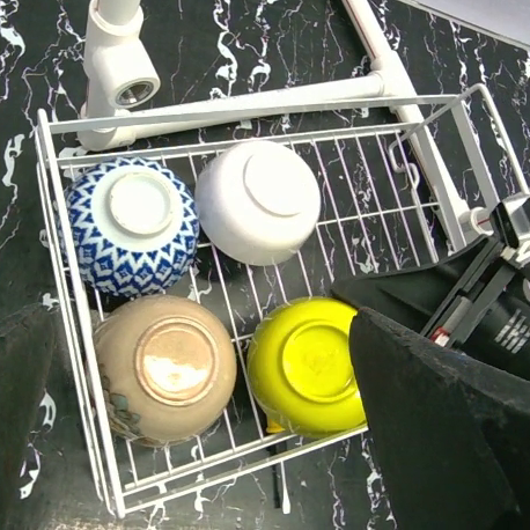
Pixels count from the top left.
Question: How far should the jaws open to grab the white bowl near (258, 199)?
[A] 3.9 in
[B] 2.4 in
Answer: A

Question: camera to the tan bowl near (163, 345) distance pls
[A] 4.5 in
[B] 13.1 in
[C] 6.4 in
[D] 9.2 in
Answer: B

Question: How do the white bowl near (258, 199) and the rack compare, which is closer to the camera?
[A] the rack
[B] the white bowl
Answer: B

